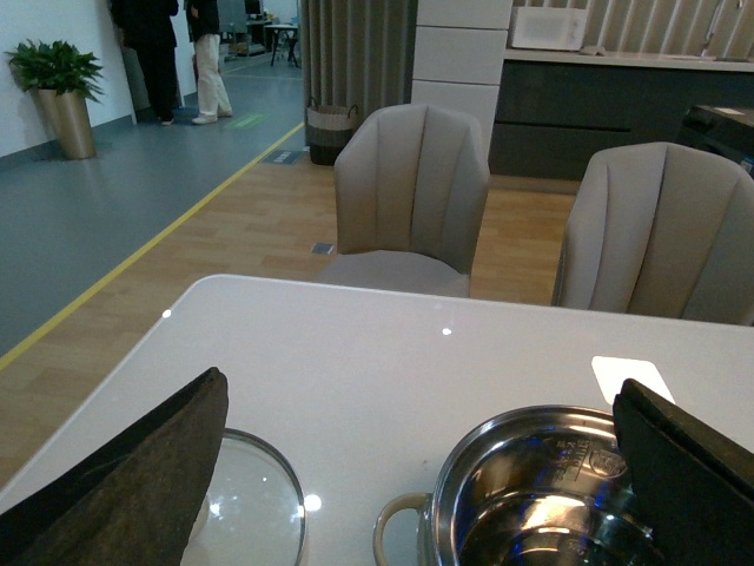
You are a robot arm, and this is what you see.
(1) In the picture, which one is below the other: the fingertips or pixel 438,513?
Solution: pixel 438,513
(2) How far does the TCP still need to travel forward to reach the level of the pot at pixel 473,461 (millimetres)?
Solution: 157
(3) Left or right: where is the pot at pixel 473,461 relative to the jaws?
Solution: right
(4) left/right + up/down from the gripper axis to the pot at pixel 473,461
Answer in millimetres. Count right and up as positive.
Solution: 62, -211
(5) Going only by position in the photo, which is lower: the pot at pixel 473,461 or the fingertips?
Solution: the pot at pixel 473,461
